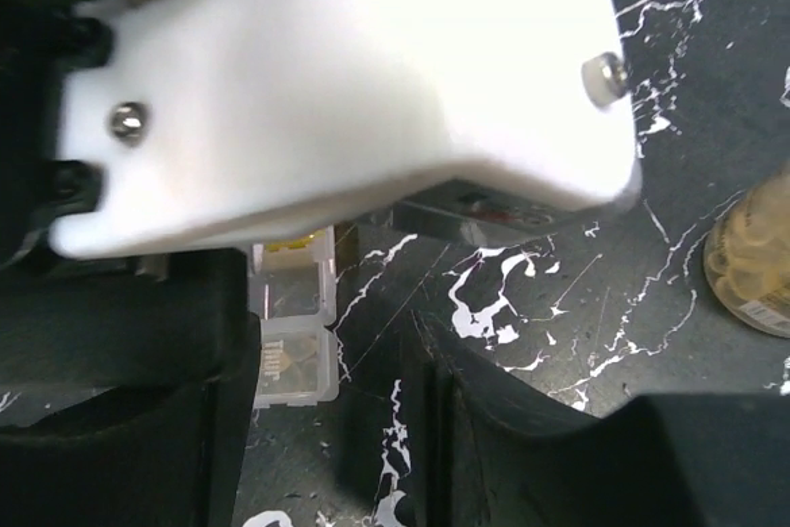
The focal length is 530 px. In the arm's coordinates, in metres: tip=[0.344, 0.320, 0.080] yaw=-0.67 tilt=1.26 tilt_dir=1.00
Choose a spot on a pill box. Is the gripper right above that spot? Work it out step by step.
Pill box: pixel (291, 343)
Going straight down, the gripper lands at: (330, 320)
Gap right in the picture ≈ -0.026 m
Gap up in the picture ≈ 0.002 m
Picture right, in the arm's axes = (cos(yaw), sin(yaw)) = (cos(-0.67), sin(-0.67)) = (0.784, -0.621)
Picture up, in the arm's axes = (-sin(yaw), cos(yaw)) = (0.621, 0.784)
Move = gap right × picture right + gap up × picture up = -0.026 × (0.784, -0.621) + 0.002 × (0.621, 0.784) = (-0.019, 0.018) m
Target = tip + move = (0.344, 0.320) + (-0.019, 0.018) = (0.325, 0.338) m
Distance to move = √((-0.019)² + 0.018²) = 0.026 m
Lined up (within 0.02 m)? 0.026 ≥ 0.02, so no
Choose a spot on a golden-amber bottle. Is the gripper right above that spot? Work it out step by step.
Golden-amber bottle: pixel (750, 269)
Going straight down, the gripper lands at: (330, 320)
Gap right in the picture ≈ 0.121 m
Gap up in the picture ≈ 0.016 m
Picture right, in the arm's axes = (cos(yaw), sin(yaw)) = (cos(-0.67), sin(-0.67)) = (0.784, -0.621)
Picture up, in the arm's axes = (-sin(yaw), cos(yaw)) = (0.621, 0.784)
Move = gap right × picture right + gap up × picture up = 0.121 × (0.784, -0.621) + 0.016 × (0.621, 0.784) = (0.105, -0.063) m
Target = tip + move = (0.344, 0.320) + (0.105, -0.063) = (0.449, 0.257) m
Distance to move = √(0.105² + (-0.063)²) = 0.122 m
Lined up (within 0.02 m)? 0.122 ≥ 0.02, so no
